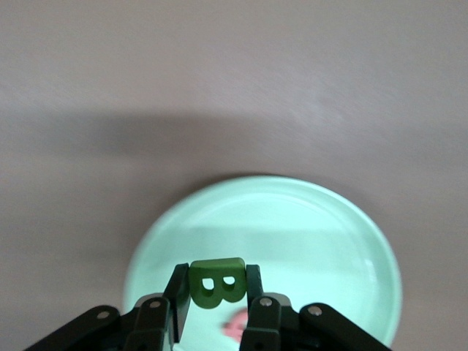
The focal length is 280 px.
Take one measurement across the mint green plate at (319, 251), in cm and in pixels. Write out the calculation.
Actual span ≈ 17.7 cm
Edges: (146, 235), (399, 269)
Span in pixels = √((399 − 146)² + (269 − 235)²) = 255 px
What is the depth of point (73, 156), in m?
0.21
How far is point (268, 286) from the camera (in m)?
0.22
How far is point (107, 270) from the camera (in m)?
0.22
